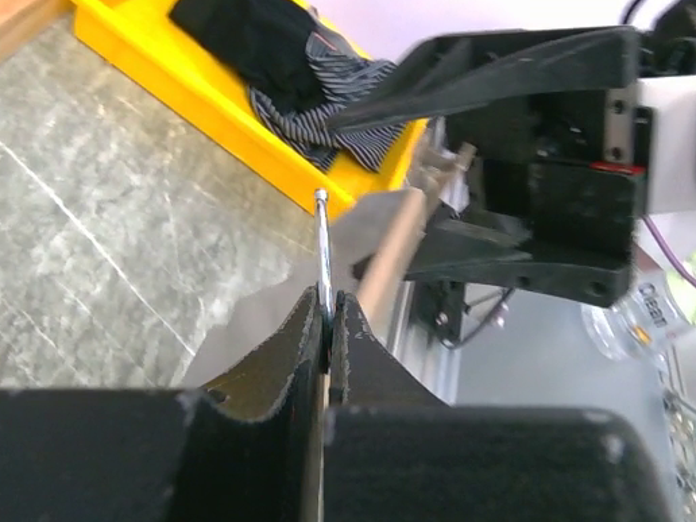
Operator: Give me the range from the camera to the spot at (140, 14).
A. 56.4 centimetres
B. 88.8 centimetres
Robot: A
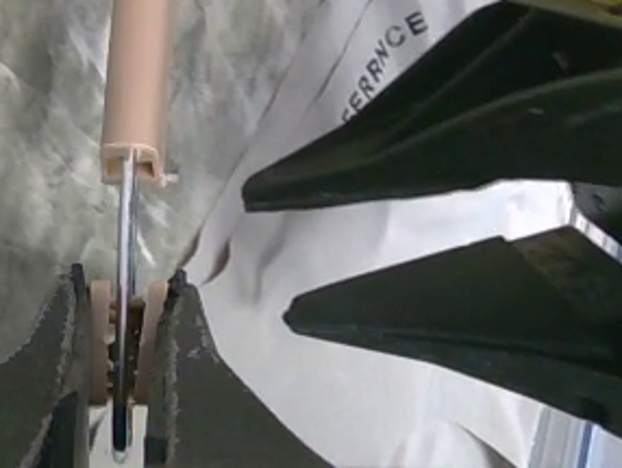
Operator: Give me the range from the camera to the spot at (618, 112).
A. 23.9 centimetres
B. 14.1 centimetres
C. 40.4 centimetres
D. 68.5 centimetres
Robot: B
